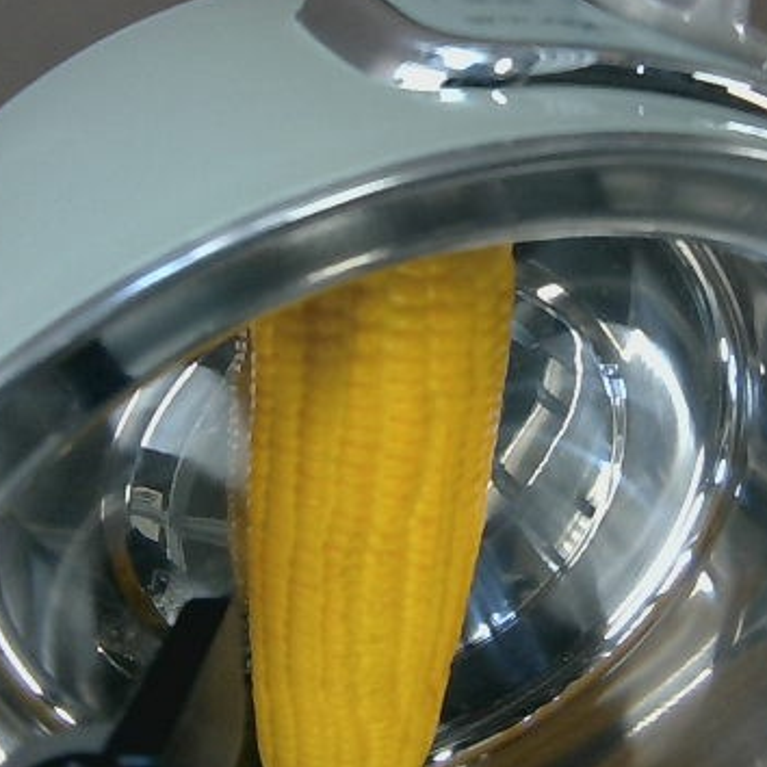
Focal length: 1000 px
The approach-axis offset between the TCP and the corn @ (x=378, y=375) is 2 cm.
The corn lies to the gripper's left.
